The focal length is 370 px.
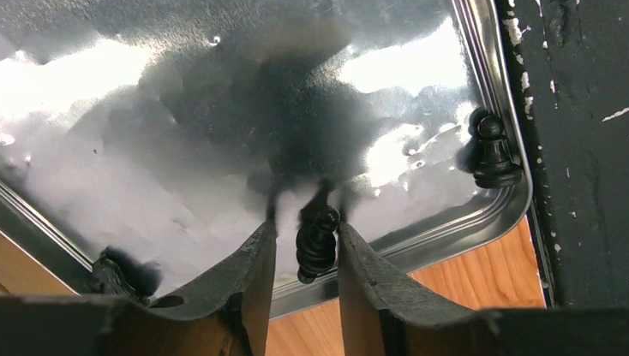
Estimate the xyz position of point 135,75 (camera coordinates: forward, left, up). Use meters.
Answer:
(0.123, 0.060, 0.034)

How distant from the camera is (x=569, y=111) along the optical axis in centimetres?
13.1

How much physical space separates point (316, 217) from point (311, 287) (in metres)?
0.04

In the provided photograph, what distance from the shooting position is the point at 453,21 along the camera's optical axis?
0.381ft

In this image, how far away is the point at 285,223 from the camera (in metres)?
0.15

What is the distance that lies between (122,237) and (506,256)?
0.17 meters

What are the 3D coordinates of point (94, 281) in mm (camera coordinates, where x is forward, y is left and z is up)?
(160, 97, -46)

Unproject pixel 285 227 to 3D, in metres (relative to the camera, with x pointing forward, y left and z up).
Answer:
(0.152, 0.012, -0.020)

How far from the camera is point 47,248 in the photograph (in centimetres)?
15.3

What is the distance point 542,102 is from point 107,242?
0.588ft

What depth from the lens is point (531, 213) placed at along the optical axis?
0.15 m

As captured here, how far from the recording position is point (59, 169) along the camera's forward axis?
0.14 meters

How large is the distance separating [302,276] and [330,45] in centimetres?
9.3

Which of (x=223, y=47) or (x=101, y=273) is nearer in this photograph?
(x=223, y=47)

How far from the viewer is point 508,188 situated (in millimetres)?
140

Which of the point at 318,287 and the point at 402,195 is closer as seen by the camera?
the point at 402,195

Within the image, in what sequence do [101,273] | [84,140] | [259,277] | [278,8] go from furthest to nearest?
[101,273], [84,140], [278,8], [259,277]

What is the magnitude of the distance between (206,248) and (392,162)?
0.09 m

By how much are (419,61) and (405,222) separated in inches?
2.48

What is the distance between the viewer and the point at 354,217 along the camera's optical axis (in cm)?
15.0

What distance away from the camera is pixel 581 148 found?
0.14 metres

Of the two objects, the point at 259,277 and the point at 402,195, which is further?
the point at 402,195

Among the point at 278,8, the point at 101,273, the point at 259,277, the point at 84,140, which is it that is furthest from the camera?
the point at 101,273
